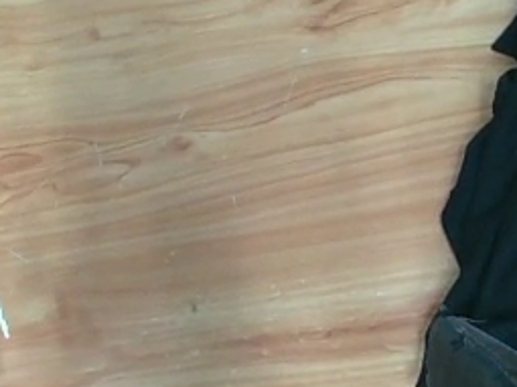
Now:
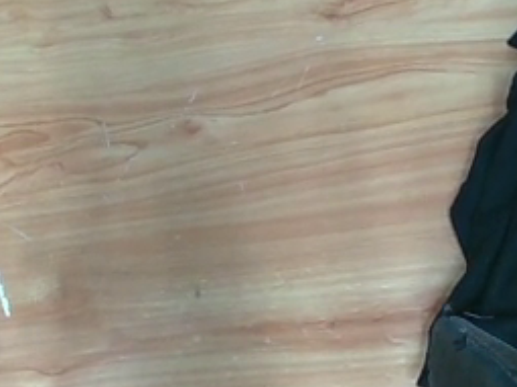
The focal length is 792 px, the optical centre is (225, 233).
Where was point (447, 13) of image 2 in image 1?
[430, 20]
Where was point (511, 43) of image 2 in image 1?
[495, 48]
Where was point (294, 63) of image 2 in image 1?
[282, 76]
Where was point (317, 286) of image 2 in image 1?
[312, 296]
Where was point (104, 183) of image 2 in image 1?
[98, 202]
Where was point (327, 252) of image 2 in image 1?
[321, 262]
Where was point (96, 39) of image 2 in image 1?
[85, 60]
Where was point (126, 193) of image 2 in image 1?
[120, 211]
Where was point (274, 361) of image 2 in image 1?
[273, 373]
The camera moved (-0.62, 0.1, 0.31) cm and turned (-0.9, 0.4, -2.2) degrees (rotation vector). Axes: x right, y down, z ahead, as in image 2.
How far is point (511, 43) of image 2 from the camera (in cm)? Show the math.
In image 1: (495, 48)
Lens distortion: small
Corrected for the turn = (495, 48) rotated by (0.9, -0.4, 2.2) degrees = (497, 46)
Parallax in x = 497 - 511 = -14 px
Pixels from centre = 497 - 225 = 272 px
Depth = (focal length · move right - pixels from centre · move ahead) / parallax = (792 · (-0.62) - 272 · 0.31) / (-14) = (-491.04 - 84.32) / (-14) = -575.36 / (-14) = 41.1 cm
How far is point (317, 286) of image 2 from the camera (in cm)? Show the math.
In image 1: (312, 296)
Lens distortion: small
Corrected for the turn = (312, 296) rotated by (0.9, -0.4, 2.2) degrees = (304, 287)
Parallax in x = 304 - 317 = -13 px
Pixels from centre = 304 - 225 = 79 px
Depth = (focal length · move right - pixels from centre · move ahead) / parallax = (792 · (-0.62) - 79 · 0.31) / (-13) = (-491.04 - 24.49) / (-13) = -515.53 / (-13) = 39.7 cm
